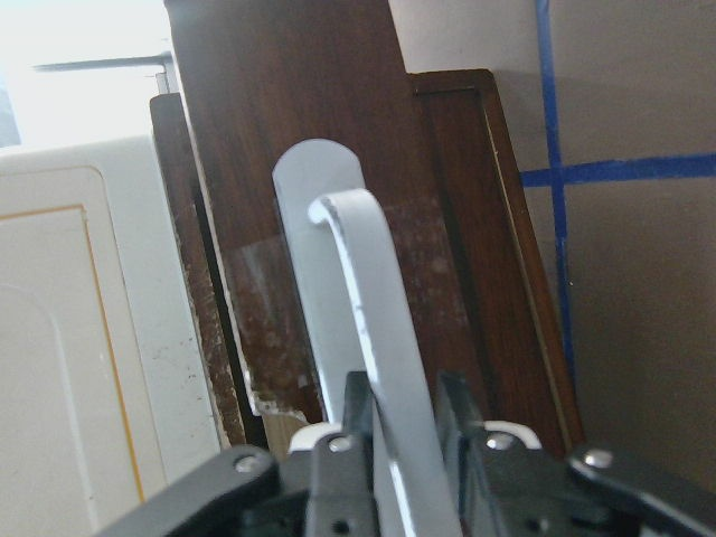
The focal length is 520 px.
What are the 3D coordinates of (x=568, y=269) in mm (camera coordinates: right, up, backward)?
(117, -2, -303)

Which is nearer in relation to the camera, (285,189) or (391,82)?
(285,189)

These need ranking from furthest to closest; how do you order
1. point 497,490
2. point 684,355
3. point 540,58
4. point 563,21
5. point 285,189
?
point 540,58
point 563,21
point 684,355
point 285,189
point 497,490

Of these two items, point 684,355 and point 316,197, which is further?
point 684,355

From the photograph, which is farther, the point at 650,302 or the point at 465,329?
the point at 650,302

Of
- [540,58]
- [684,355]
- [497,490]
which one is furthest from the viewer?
[540,58]

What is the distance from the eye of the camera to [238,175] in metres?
0.172

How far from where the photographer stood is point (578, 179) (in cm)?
28.1

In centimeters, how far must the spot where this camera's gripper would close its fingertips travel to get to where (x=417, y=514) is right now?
3.5

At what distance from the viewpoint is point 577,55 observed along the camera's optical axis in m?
0.265

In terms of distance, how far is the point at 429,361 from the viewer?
0.181 meters

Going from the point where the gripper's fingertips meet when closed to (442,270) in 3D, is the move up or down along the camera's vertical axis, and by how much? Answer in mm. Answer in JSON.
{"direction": "up", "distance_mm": 37}

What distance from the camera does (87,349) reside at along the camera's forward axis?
24.8 centimetres

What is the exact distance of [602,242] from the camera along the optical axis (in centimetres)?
27.5

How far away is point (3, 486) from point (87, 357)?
0.064 meters

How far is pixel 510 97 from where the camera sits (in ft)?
1.047

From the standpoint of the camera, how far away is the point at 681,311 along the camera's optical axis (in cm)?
24.0

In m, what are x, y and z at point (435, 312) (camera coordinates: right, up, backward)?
(0.024, -0.016, -0.183)

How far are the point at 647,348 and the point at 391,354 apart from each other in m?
0.185

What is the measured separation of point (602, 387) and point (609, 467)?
21.9 centimetres

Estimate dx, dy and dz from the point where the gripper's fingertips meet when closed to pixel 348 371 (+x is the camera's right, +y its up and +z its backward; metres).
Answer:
(-0.017, 0.006, -0.001)

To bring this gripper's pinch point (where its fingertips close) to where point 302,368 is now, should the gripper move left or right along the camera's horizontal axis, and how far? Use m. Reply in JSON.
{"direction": "left", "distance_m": 0.032}

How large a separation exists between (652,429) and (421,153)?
0.198m

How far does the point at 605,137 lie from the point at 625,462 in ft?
0.654

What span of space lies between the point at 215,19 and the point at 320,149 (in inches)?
2.28

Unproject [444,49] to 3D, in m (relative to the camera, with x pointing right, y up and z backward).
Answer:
(0.056, 0.155, -0.375)

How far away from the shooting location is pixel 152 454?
0.250 m
